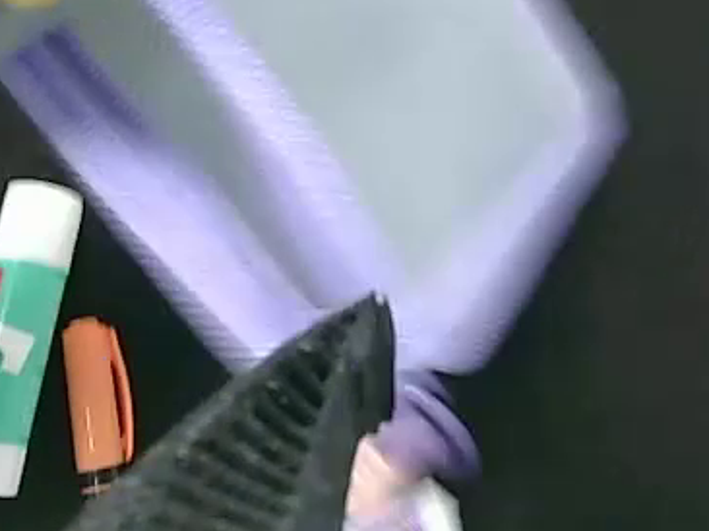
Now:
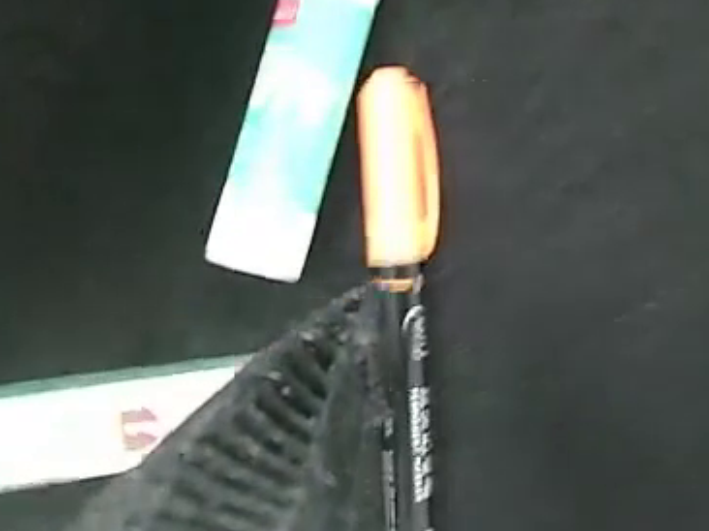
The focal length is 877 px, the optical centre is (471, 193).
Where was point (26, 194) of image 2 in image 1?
out of view
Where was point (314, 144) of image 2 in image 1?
[21, 383]
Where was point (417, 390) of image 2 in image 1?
out of view
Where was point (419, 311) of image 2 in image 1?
hidden
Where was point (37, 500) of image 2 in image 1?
out of view
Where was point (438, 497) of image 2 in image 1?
out of view
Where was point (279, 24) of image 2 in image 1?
out of view
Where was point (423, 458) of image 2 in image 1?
out of view
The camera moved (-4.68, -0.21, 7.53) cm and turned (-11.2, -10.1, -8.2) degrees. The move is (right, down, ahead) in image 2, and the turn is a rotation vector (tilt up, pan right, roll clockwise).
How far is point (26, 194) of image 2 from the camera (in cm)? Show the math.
Same point in image 1: out of view, so can't triangulate
Depth ≈ 18.5 cm
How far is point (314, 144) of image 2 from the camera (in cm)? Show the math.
Same point in image 1: (21, 383)
Lens distortion: small
Without the rotation = (21, 383) rotated by (11.2, 10.1, 8.2) degrees = (199, 152)
Shift in x = 199 - 314 = -115 px
Pixels from centre = 199 - 471 = -272 px
Depth = (focal length × move right - pixels from centre × move ahead) / shift = (877 × (-4.68) - (-272) × 7.53) / (-115) = (-4104.36 - (-2048.16)) / (-115) = -2056.2 / (-115) = 17.9 cm
